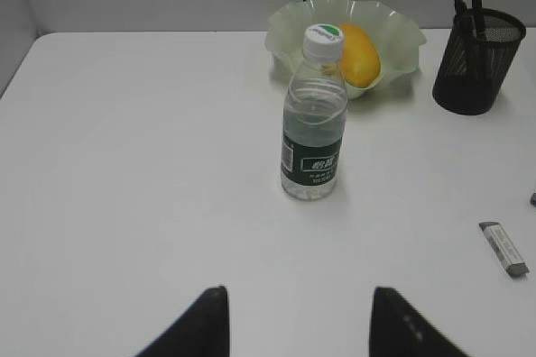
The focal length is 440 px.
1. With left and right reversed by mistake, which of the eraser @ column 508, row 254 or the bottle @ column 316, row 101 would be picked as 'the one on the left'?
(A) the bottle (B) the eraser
B
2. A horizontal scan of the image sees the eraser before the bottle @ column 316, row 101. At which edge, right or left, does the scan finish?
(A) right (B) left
B
